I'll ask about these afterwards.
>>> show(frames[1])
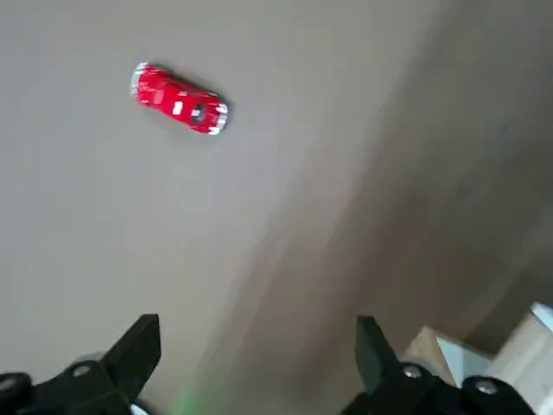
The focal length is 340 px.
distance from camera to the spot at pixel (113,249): 0.490 m
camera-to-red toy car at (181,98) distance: 0.374 m
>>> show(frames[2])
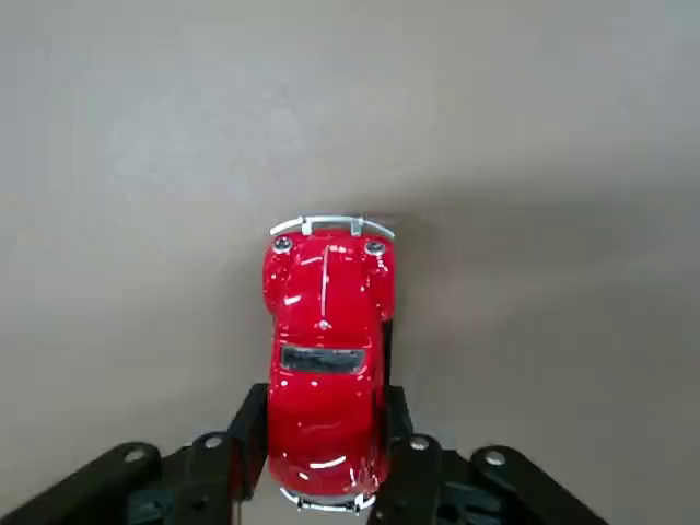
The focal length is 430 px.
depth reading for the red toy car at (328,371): 0.127 m
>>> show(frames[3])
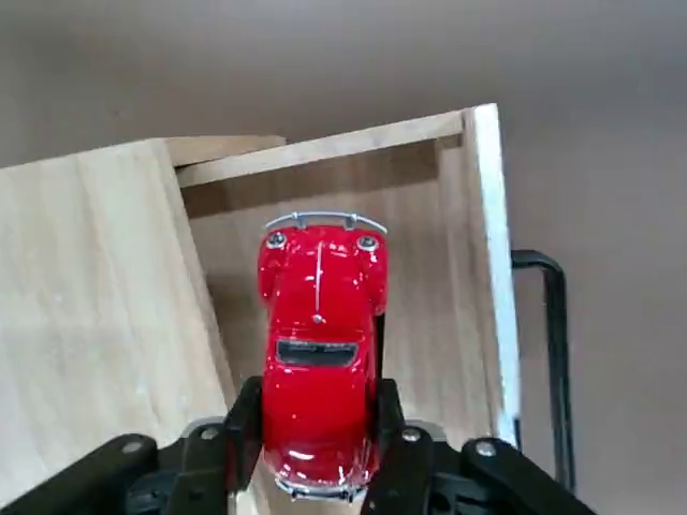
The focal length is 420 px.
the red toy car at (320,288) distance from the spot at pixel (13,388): 0.164 m
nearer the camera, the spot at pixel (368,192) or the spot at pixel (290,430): the spot at pixel (290,430)
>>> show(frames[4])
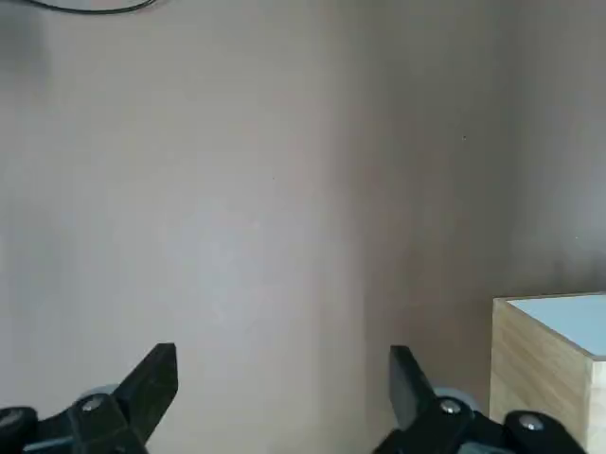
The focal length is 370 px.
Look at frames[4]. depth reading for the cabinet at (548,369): 0.475 m
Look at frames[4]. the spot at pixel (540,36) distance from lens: 0.537 m
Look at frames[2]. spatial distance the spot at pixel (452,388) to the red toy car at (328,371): 0.081 m
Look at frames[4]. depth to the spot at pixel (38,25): 0.530 m
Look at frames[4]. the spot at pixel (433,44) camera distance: 0.538 m
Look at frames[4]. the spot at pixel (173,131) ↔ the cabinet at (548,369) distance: 0.619 m
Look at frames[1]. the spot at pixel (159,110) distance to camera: 0.386 m
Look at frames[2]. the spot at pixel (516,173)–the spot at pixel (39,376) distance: 0.234 m
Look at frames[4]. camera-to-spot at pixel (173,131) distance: 0.555 m
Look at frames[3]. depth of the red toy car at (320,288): 0.133 m
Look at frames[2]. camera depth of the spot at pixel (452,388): 0.186 m
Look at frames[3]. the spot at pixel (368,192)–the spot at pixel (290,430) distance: 0.148 m
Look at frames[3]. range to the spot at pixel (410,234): 0.241 m
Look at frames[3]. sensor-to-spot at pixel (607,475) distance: 0.405 m
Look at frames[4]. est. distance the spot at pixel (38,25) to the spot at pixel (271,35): 0.338 m
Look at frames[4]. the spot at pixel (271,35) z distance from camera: 0.534 m
